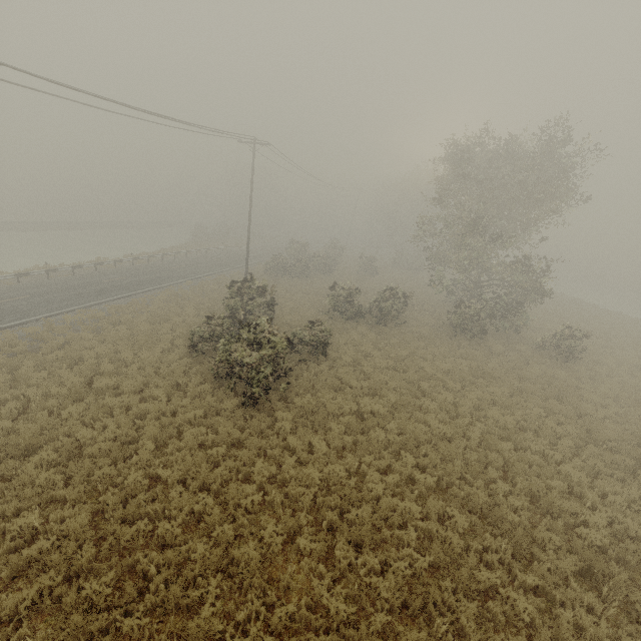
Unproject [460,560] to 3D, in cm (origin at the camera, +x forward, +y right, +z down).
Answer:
(742, 324, 555)

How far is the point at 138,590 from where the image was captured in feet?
21.5

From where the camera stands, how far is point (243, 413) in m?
11.6

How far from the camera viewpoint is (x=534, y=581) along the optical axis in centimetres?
745

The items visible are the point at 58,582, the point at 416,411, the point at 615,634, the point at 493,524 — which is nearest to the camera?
the point at 58,582

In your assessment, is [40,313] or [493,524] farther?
[40,313]

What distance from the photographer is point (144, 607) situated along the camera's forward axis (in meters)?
6.12

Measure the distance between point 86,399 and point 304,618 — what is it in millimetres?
10382

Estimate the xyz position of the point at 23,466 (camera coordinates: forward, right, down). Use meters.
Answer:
(8.35, -7.74, 3.80)

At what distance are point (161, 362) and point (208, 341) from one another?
2433 mm

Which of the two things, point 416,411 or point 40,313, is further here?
point 40,313

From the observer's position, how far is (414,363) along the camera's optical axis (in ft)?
57.0

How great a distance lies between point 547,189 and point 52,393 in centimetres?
2722

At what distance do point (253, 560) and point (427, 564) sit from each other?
3.82m

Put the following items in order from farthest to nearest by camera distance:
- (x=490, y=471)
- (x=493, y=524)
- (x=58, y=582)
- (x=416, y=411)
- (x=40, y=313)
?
(x=40, y=313), (x=416, y=411), (x=490, y=471), (x=493, y=524), (x=58, y=582)

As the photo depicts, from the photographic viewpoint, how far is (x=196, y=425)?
37.5 feet

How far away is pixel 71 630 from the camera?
547cm

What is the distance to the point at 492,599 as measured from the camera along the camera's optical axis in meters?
7.08

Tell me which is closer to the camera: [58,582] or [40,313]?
[58,582]

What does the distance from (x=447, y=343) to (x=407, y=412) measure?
9.34 metres
